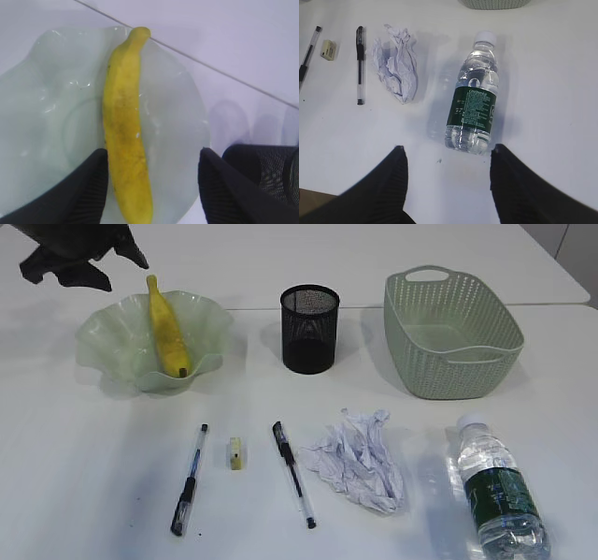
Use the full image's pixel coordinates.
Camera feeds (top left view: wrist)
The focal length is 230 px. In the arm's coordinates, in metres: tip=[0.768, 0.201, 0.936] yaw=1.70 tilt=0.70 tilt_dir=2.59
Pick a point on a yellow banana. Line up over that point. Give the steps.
Yellow banana: at (123, 136)
Going straight down, the gripper lands at: (86, 152)
Gap right in the picture ≈ 0.031 m
Gap up in the picture ≈ 0.017 m
Picture right, in the arm's axes = (cos(yaw), sin(yaw)) = (cos(1.70), sin(1.70)) = (-0.129, 0.992)
Picture up, in the arm's axes = (-sin(yaw), cos(yaw)) = (-0.992, -0.129)
Move = gap right × picture right + gap up × picture up = 0.031 × (-0.129, 0.992) + 0.017 × (-0.992, -0.129) = (-0.021, 0.029) m
Target = tip + move = (0.768, 0.201) + (-0.021, 0.029) = (0.747, 0.230) m
Length of the move = √((-0.021)² + 0.029²) = 0.036 m
Lined up to begin with (within 0.02 m)? 0.036 ≥ 0.02, so no
